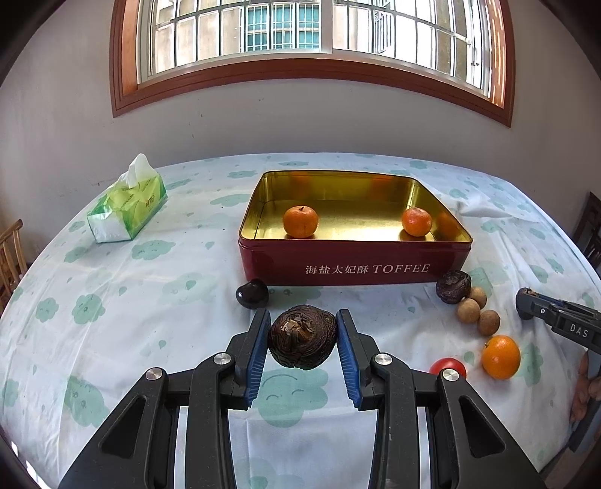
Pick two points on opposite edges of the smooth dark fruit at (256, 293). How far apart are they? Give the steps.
Physical span ≈ 2.6 cm
Endpoints: (240, 303), (267, 288)
Span in the image = sqrt((267 - 240)^2 + (303 - 288)^2) = 31 px
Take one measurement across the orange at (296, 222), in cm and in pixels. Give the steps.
Physical span ≈ 4.0 cm
Endpoints: (283, 222), (318, 222)
Span in the image = 318 - 283 = 35 px
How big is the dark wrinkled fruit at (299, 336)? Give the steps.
Physical span ≈ 3.3 cm
Endpoints: (269, 331), (335, 343)
Span in the image = sqrt((335 - 269)^2 + (343 - 331)^2) = 67 px
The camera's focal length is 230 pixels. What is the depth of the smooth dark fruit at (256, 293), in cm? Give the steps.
Distance from the camera = focal length * physical span / span in the image = 230 * 2.6 / 31 = 19.3 cm
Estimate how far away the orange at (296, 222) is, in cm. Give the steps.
Distance from the camera = focal length * physical span / span in the image = 230 * 4.0 / 35 = 26.3 cm
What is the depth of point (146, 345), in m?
0.154
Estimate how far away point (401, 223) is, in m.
0.286
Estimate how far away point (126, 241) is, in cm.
27.3
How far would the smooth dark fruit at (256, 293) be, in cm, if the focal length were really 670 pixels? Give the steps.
Distance from the camera = focal length * physical span / span in the image = 670 * 2.6 / 31 = 56.2 cm
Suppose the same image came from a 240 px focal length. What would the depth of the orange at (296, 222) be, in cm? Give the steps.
Distance from the camera = focal length * physical span / span in the image = 240 * 4.0 / 35 = 27.4 cm
